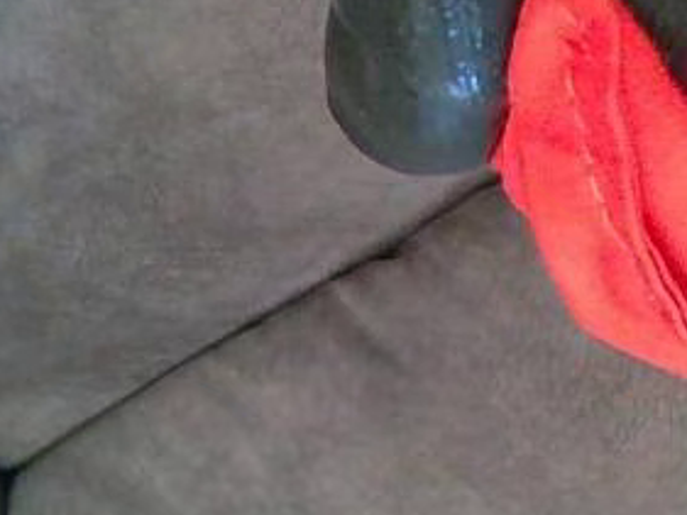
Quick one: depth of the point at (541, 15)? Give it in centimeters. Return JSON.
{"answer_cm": 5.9}
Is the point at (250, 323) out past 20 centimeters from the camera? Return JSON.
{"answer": true}
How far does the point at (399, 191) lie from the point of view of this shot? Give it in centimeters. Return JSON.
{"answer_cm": 41.9}
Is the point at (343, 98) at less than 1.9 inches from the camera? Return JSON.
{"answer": false}
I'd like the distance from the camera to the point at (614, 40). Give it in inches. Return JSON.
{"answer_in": 2.3}
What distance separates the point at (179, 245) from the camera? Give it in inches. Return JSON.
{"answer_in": 17.3}
